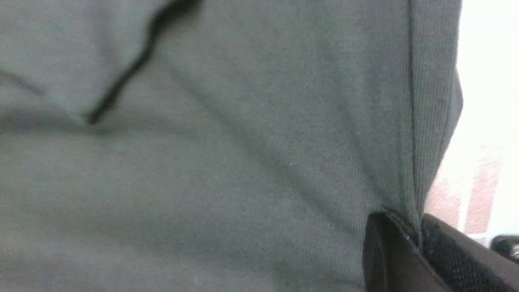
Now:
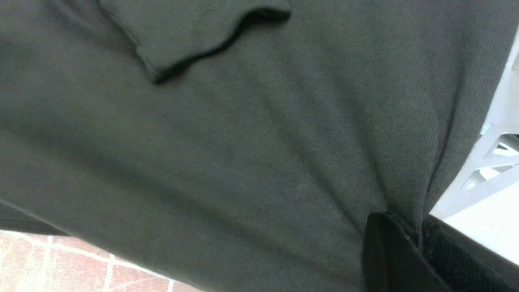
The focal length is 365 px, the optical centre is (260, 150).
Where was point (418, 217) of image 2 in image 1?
on the gripper
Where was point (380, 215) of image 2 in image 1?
on the gripper
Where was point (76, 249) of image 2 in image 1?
out of view
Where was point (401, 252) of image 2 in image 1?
on the gripper
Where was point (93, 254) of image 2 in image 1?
out of view
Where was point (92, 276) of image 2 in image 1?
out of view
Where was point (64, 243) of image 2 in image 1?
out of view
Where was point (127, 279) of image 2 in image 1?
out of view
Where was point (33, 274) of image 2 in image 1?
out of view
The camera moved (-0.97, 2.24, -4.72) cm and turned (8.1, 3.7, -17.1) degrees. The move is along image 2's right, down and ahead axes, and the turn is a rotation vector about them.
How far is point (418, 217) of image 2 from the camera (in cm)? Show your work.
Same point in image 1: it moves with the camera, so can't triangulate
Depth by eye ≈ 10.7 cm
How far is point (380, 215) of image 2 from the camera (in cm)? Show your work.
Same point in image 1: it moves with the camera, so can't triangulate
Depth by eye ≈ 11.1 cm
